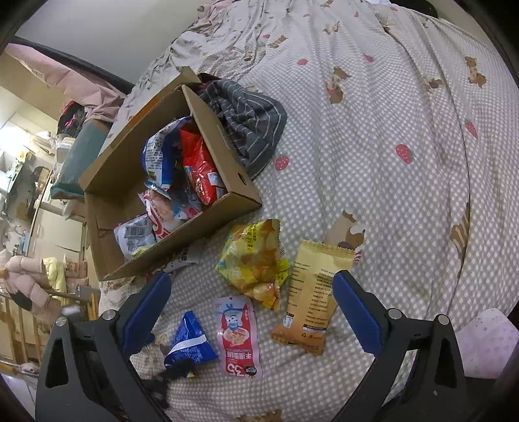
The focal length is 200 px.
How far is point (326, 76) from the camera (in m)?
0.236
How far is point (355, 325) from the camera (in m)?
0.076
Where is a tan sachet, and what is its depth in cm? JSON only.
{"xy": [310, 308], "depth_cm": 16.0}
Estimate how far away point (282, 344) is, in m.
0.176
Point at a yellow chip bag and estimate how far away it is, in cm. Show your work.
Location: (251, 261)
Opposite edges: (222, 251), (289, 268)
Span in pixels = sqrt((289 - 222)**2 + (268 - 251)**2) = 69 px
Actual span ~ 6.4 cm
Distance = focal length * actual span / span in pixels = 200 * 6.4 / 69 = 18.6 cm
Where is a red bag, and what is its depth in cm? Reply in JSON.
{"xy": [204, 178], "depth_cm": 18.8}
